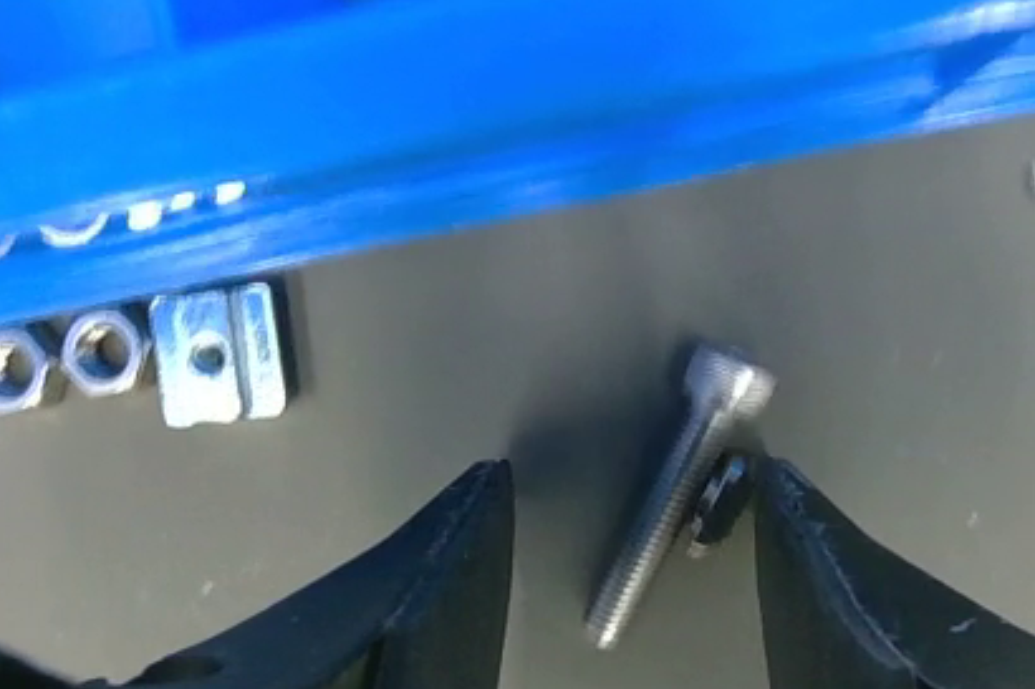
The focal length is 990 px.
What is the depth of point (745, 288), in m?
0.15
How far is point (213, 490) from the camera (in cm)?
15.7
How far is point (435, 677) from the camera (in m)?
0.10
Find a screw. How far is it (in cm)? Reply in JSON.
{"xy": [725, 387], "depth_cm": 14.7}
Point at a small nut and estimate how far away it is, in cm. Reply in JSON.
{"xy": [13, 374], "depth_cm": 15.7}
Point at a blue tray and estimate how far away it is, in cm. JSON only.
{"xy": [473, 13], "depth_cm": 6.7}
